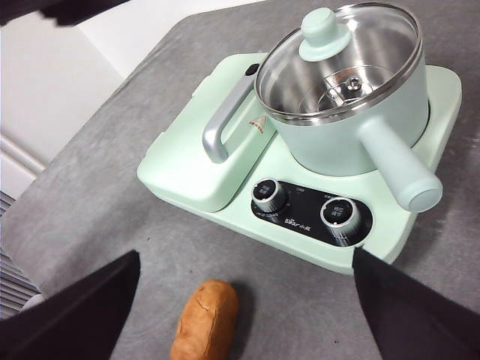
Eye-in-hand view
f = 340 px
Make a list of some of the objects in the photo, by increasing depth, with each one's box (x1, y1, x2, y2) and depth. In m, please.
- glass pot lid: [254, 3, 422, 125], 0.308 m
- light green electric cooker: [137, 3, 461, 274], 0.312 m
- orange sausage-shaped bread: [170, 280, 238, 360], 0.327 m
- light green pot: [254, 3, 442, 212], 0.356 m

